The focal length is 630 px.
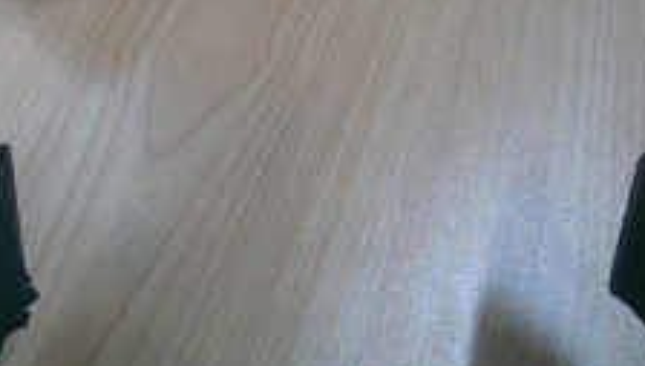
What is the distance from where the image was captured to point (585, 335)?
112 millimetres

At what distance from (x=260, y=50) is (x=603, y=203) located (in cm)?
7.4

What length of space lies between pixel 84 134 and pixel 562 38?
0.348 ft

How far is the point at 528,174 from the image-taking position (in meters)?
0.13

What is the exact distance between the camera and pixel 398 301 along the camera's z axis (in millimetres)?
111

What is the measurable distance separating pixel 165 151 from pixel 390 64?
51 mm

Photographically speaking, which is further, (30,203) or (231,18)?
(231,18)

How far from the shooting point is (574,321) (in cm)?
11.3

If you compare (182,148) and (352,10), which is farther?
(352,10)

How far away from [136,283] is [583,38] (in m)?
0.11

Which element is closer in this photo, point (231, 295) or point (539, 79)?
point (231, 295)

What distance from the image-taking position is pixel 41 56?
0.12m

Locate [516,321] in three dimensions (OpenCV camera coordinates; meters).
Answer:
(0.033, 0.024, 0.112)

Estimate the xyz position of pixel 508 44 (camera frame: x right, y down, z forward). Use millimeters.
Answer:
(41, -31, 142)

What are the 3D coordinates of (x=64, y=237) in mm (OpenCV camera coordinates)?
(-46, 10, 108)

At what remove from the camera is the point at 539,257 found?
118 millimetres

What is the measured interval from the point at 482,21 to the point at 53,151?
0.10 meters

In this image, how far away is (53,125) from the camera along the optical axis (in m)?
0.12

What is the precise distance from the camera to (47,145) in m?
0.12

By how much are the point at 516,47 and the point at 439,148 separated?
0.03 metres

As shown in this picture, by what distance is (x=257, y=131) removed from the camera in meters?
0.12
